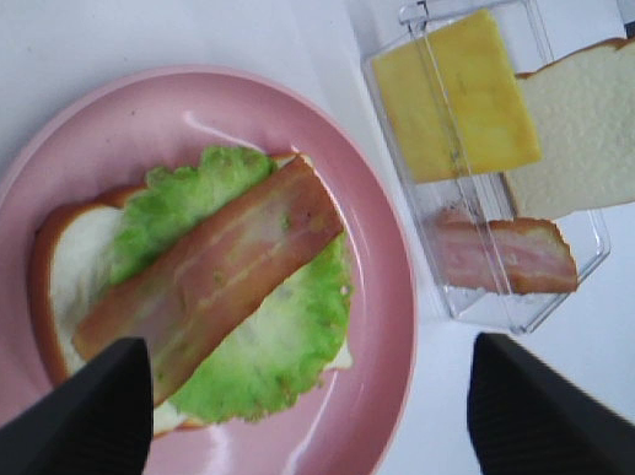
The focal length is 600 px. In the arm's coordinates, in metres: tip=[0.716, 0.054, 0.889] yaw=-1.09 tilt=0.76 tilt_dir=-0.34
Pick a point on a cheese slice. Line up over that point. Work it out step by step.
Cheese slice: at (498, 131)
Spot straight below the gripper: (86, 335)
Gap right in the image ≈ 0.181 m
Gap up in the image ≈ 0.100 m
Image right, in the arm's axes = (cos(yaw), sin(yaw)) = (cos(-1.09), sin(-1.09)) = (0.462, -0.887)
Image up, in the arm's axes = (-sin(yaw), cos(yaw)) = (0.887, 0.462)
Move = gap right × image right + gap up × image up = 0.181 × (0.462, -0.887) + 0.100 × (0.887, 0.462) = (0.172, -0.114) m
Target = tip + move = (0.716, 0.054) + (0.172, -0.114) = (0.888, -0.060) m
Distance to move = √(0.172² + (-0.114)²) = 0.206 m
Lined up already (within 0.02 m)? 0.206 ≥ 0.02, so no
